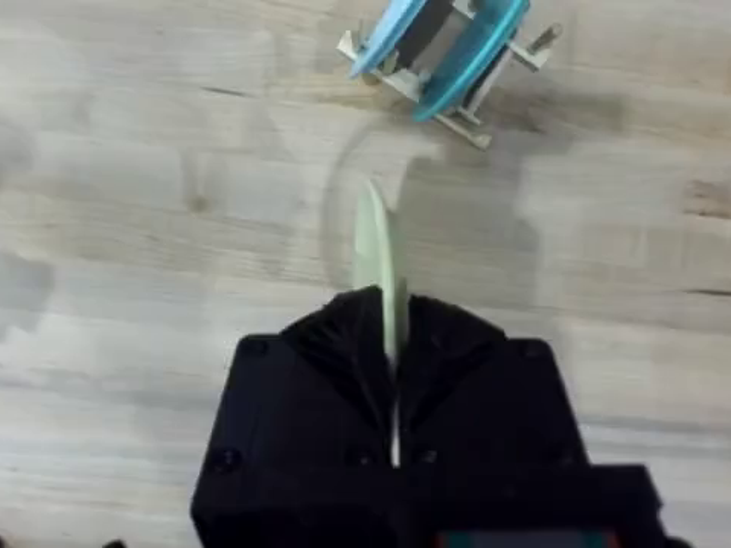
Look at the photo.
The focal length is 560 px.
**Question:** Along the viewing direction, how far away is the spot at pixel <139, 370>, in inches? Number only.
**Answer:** 17.7

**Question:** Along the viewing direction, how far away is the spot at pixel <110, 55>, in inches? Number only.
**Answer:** 15.9

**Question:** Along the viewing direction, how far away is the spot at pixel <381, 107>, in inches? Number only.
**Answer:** 16.0

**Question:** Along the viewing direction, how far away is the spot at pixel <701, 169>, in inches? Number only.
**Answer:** 16.0

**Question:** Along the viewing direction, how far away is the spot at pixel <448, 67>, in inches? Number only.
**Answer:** 13.1

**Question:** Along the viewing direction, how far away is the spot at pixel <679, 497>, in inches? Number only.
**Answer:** 18.0

